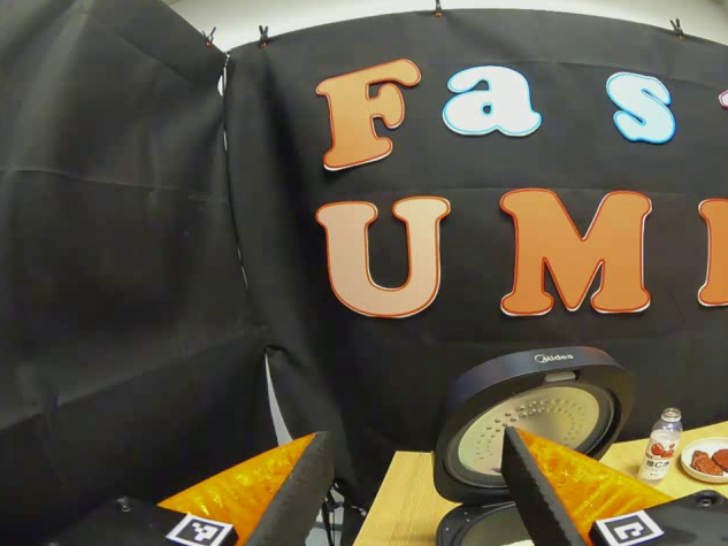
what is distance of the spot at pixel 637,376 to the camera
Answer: 26.3 inches
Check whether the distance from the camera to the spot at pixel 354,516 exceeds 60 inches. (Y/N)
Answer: N
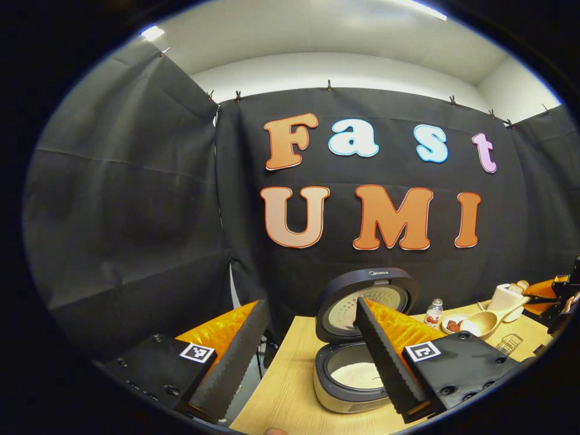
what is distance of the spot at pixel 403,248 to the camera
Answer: 29.1 inches
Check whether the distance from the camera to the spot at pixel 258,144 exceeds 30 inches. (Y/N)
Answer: Y
